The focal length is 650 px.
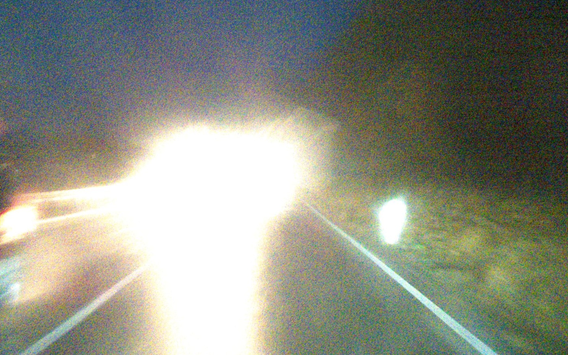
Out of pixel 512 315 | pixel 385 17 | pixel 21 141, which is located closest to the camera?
pixel 512 315

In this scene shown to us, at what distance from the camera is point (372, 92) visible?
1566 inches

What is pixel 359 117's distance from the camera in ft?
138

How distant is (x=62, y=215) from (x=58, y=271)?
40.9 feet

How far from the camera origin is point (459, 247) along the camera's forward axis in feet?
41.7

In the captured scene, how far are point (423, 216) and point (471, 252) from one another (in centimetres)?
680

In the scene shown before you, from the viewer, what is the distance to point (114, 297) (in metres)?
7.62

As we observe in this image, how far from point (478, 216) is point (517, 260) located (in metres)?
5.11

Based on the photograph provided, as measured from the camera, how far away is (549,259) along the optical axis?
9.83 m

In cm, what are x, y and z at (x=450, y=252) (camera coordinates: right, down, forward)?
(320, 137, 1256)

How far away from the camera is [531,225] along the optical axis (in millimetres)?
12372

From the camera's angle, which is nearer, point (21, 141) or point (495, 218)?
point (495, 218)

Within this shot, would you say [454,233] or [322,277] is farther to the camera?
[454,233]

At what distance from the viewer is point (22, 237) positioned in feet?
23.3

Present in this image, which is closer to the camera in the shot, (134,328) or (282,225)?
(134,328)

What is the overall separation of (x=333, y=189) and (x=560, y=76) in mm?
26882

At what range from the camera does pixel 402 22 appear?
83.3 feet

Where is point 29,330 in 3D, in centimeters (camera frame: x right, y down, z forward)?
(-240, 137, 621)

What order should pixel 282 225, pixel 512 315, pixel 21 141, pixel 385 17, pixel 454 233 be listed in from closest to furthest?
pixel 512 315
pixel 454 233
pixel 282 225
pixel 385 17
pixel 21 141

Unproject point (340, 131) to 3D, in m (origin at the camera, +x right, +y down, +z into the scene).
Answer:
(4.23, -3.33, 49.00)

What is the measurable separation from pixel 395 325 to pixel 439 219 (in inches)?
409

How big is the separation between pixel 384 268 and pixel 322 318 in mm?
3575

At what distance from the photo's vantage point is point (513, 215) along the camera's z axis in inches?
551
